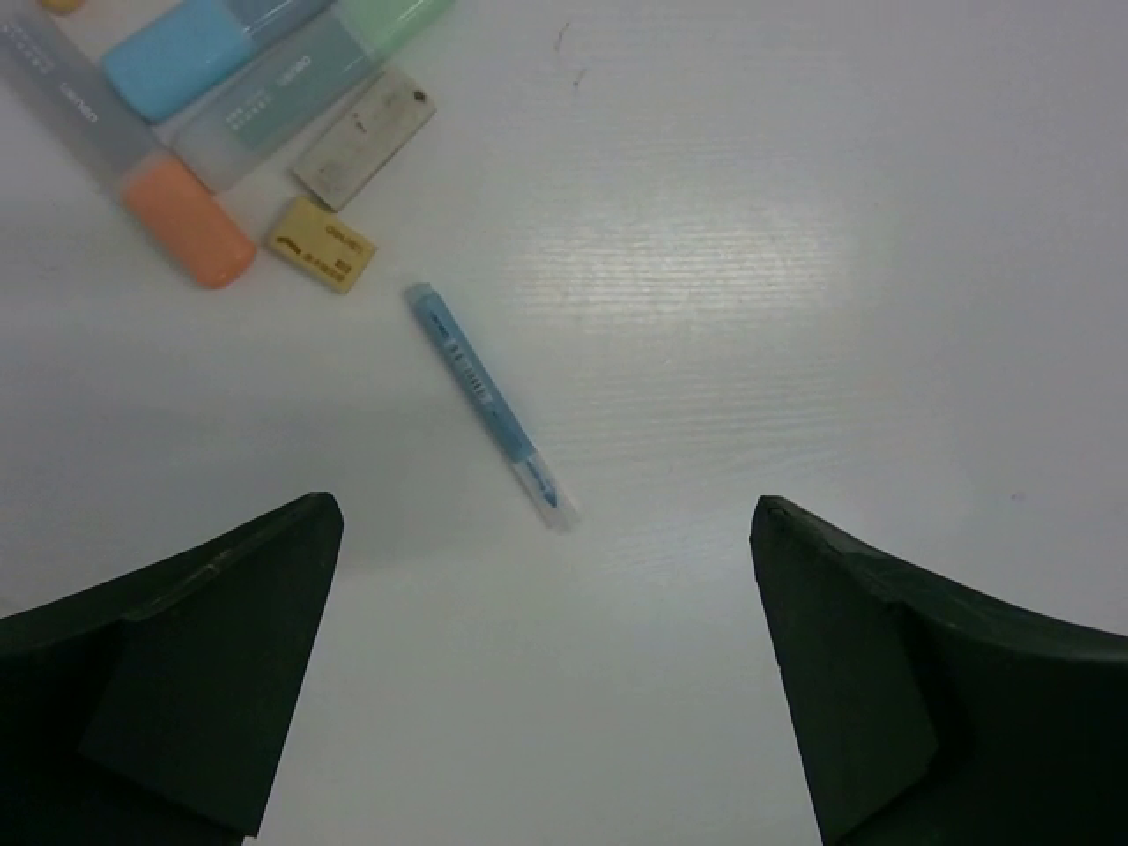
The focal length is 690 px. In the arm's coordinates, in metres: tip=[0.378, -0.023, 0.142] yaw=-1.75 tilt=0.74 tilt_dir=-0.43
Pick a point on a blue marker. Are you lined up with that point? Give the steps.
Blue marker: pixel (429, 307)
Going straight down, the gripper lands at: (481, 418)
Error right in the image ≈ -0.019 m
Error up in the image ≈ 0.043 m
Image right, in the arm's axes = (cos(yaw), sin(yaw)) = (cos(-1.75), sin(-1.75)) = (-0.178, -0.984)
Image up, in the arm's axes = (-sin(yaw), cos(yaw)) = (0.984, -0.178)
Move = error right · image right + error up · image up = -0.019 · (-0.178, -0.984) + 0.043 · (0.984, -0.178) = (0.046, 0.011) m
Goal = tip + move = (0.378, -0.023) + (0.046, 0.011) = (0.424, -0.012) m
Distance to move = √(0.046² + 0.011²) = 0.047 m
Lined up (within 0.02 m)? 0.047 ≥ 0.02, so no
